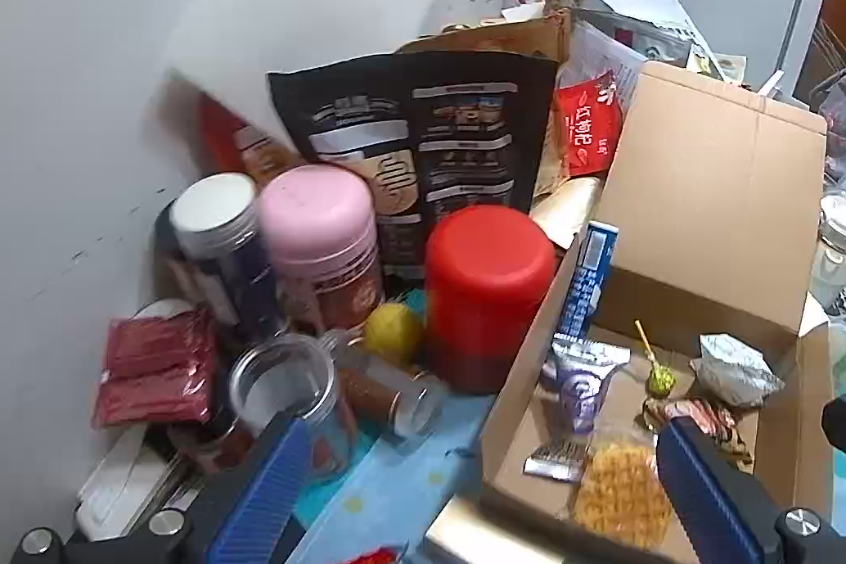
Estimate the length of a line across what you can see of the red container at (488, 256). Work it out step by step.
Physical span ≈ 8.9 cm
Edges: (425, 271), (531, 322)
Span in the image = √((531 - 425)² + (322 - 271)²) = 118 px
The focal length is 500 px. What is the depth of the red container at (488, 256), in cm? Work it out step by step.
Depth = focal length · physical span / span in the image = 500 · 8.9 / 118 = 37.7 cm
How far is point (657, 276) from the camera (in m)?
0.448
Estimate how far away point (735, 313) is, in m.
0.431
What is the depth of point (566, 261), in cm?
41.6
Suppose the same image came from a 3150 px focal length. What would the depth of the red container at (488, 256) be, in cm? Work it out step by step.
Depth = focal length · physical span / span in the image = 3150 · 8.9 / 118 = 237.6 cm
